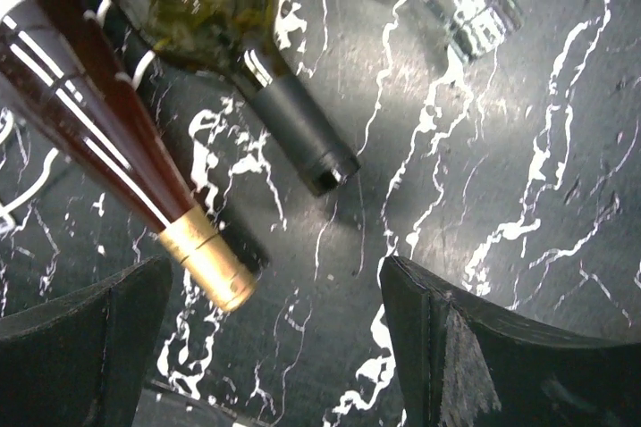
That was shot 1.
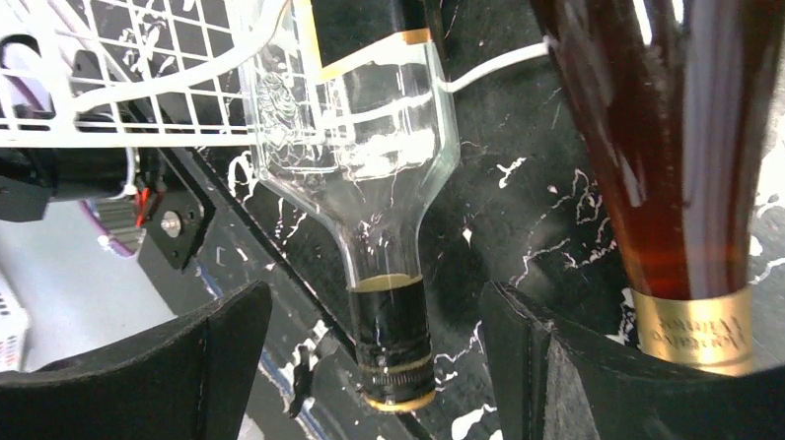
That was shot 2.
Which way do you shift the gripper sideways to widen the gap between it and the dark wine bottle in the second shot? left
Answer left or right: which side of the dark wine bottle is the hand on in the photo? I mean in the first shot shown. right
